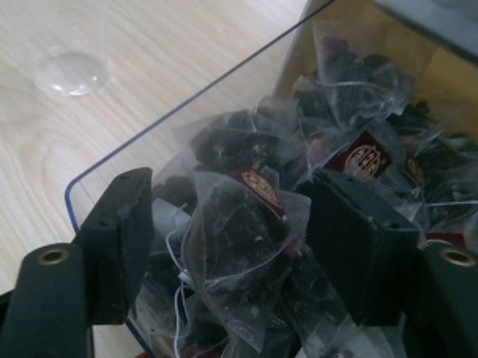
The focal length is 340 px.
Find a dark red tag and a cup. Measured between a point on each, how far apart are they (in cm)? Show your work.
Dark red tag: pixel (363, 161), depth ≈ 13.5 cm
Cup: pixel (54, 10), depth ≈ 26.5 cm
Offset across the image ≈ 21.5 cm
Depth offset = 26.5 - 13.5 = 13.0 cm
Straight-line distance = sqrt(offset across the image^2 + depth offset^2) = sqrt(21.5^2 + 13.0^2) = 25.1 cm
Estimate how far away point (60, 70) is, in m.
0.22
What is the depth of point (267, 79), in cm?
16.2
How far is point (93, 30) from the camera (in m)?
0.26
